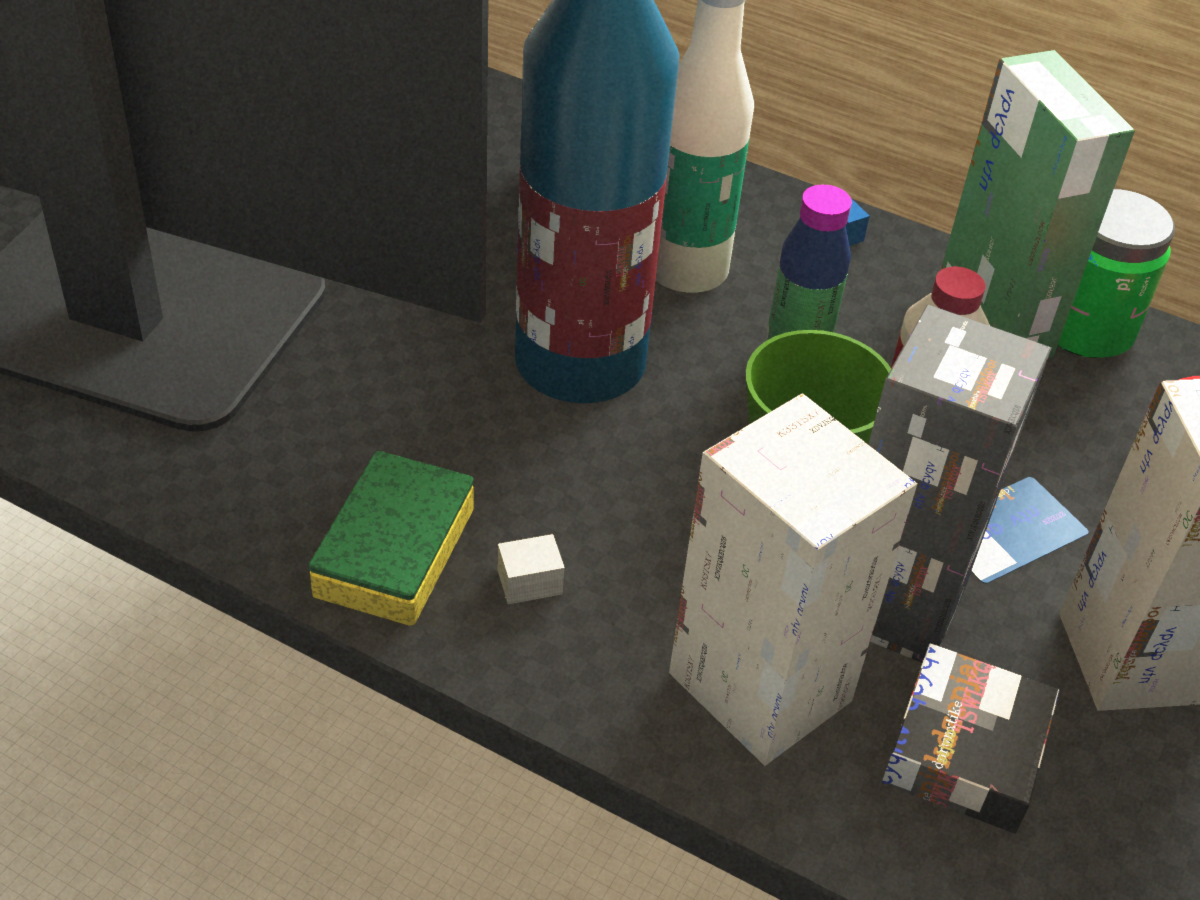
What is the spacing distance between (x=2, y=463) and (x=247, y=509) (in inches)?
6.10

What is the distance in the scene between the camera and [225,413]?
0.975 m

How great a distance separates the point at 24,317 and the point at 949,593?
618mm

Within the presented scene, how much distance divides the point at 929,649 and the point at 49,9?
0.593 meters

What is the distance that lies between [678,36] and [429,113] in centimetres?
75.4

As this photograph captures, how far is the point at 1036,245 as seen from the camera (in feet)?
3.251

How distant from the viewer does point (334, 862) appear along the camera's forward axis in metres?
1.677

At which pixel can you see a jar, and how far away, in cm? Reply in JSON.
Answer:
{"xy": [1119, 277], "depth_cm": 101.6}

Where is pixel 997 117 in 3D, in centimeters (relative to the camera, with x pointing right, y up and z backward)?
(25.6, 21.4, -100.3)

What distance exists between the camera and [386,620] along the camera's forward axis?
0.881 m

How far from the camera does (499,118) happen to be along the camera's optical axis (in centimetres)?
123.2

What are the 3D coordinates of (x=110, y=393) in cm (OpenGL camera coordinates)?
(-30.7, 3.5, -98.0)

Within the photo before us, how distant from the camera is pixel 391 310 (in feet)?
3.496

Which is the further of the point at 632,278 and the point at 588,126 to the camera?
the point at 632,278

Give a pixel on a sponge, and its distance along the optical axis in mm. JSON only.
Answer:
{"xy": [392, 538], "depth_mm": 885}

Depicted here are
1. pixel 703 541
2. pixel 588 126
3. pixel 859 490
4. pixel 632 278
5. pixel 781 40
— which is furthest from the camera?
pixel 781 40

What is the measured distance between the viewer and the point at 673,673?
0.863 metres

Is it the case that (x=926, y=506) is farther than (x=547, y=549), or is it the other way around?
(x=547, y=549)

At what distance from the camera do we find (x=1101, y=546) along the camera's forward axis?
853mm
